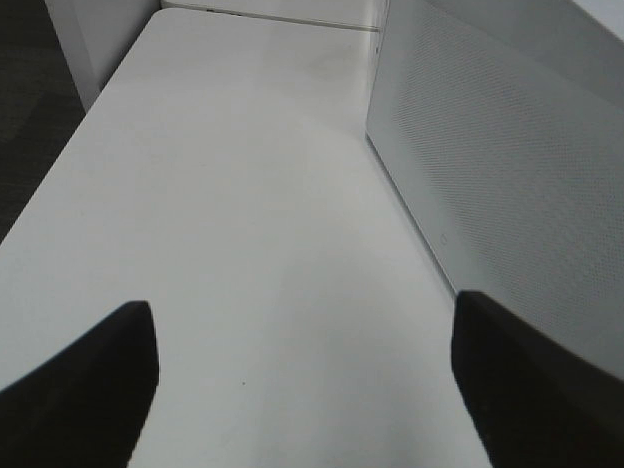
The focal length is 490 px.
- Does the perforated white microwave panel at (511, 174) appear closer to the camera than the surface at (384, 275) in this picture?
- yes
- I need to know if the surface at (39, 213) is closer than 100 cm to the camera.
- yes
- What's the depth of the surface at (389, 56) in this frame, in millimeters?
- about 456 mm
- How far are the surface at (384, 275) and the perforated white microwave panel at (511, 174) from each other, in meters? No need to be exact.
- about 0.15 m
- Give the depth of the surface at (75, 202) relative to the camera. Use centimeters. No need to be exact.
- about 47 cm
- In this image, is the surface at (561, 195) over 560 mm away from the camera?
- no
